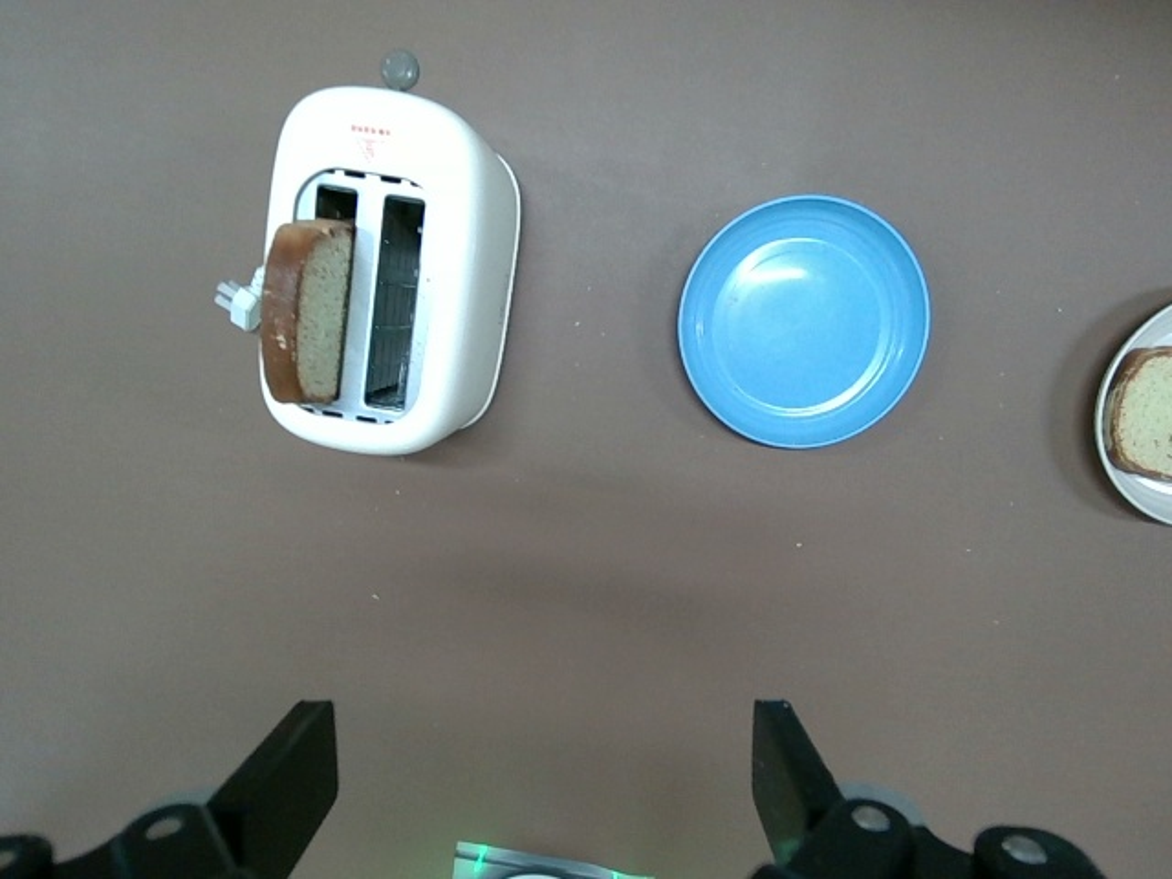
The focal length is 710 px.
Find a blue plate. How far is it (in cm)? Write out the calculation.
Position in the image: (803, 310)
Edge pixels: (803, 196), (803, 447)
Span in pixels = 447 − 196 = 251 px
True span ≈ 19.8 cm
Distance from the camera = focal length × true span ÷ span in pixels = 710 × 19.8 ÷ 251 = 56.0 cm
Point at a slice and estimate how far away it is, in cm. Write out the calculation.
Position in the image: (306, 270)
Edge pixels: (296, 401), (312, 220)
Span in pixels = √((312 − 296)² + (401 − 220)²) = 182 px
True span ≈ 9.9 cm
Distance from the camera = focal length × true span ÷ span in pixels = 710 × 9.9 ÷ 182 = 38.6 cm
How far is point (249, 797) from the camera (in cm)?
11.4
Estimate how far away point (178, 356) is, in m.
0.606
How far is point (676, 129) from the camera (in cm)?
55.7
